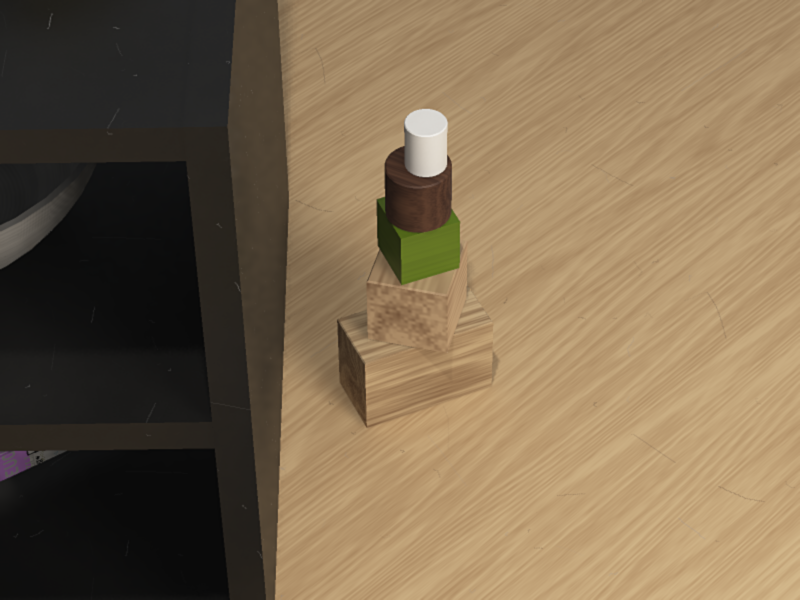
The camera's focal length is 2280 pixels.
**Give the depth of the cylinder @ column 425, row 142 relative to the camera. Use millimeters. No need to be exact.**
Roughly 962mm.

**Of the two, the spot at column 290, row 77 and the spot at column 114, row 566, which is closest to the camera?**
The spot at column 114, row 566, I think.

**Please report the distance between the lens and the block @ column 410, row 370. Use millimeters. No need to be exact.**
Maybe 1042mm.

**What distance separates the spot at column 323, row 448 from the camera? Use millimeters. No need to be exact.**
Its depth is about 1048mm.

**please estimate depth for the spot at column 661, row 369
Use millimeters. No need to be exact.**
1081mm or so.

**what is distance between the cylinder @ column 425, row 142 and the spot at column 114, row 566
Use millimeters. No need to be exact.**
Close to 226mm.

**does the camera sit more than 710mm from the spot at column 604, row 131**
yep

